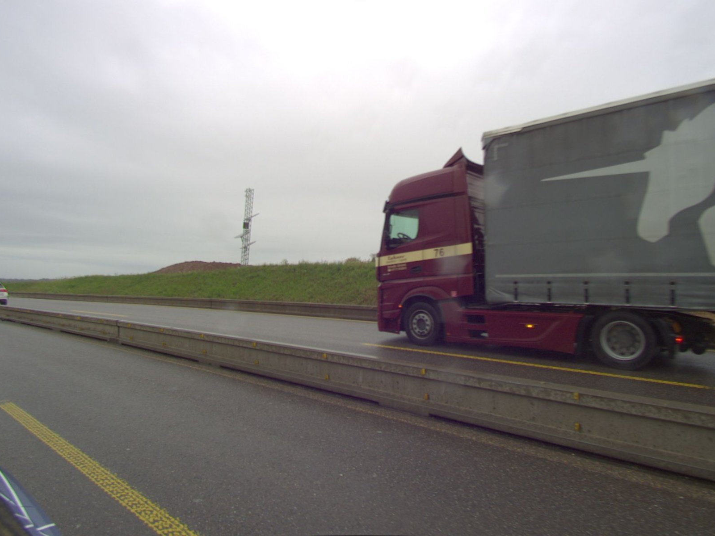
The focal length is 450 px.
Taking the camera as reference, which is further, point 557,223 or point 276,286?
point 276,286

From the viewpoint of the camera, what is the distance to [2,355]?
8.78 meters

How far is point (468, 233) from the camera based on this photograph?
854 cm

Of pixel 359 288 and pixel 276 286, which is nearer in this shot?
pixel 359 288

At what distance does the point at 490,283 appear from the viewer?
8.25m

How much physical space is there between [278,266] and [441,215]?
26.6 m

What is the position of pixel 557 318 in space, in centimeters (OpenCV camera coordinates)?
(334, 81, 741)

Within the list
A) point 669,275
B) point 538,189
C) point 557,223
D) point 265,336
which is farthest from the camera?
point 265,336

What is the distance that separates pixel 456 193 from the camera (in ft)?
28.7

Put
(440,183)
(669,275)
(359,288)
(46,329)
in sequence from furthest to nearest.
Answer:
(359,288) > (46,329) > (440,183) > (669,275)

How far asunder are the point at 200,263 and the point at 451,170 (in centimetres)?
5897

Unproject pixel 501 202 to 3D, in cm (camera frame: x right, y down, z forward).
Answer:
(265, -117, 817)

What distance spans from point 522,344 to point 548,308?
2.52ft

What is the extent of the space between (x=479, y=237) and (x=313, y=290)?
64.7 ft

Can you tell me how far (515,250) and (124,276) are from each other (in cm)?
5117

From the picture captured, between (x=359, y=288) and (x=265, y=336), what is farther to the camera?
(x=359, y=288)

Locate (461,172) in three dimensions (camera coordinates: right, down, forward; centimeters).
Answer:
(206, -184, 880)

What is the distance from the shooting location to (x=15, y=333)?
41.5ft

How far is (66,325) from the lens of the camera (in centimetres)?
1224

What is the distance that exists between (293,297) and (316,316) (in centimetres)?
1130

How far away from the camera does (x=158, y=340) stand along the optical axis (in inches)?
346

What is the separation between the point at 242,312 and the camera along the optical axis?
19306mm

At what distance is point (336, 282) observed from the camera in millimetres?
27089
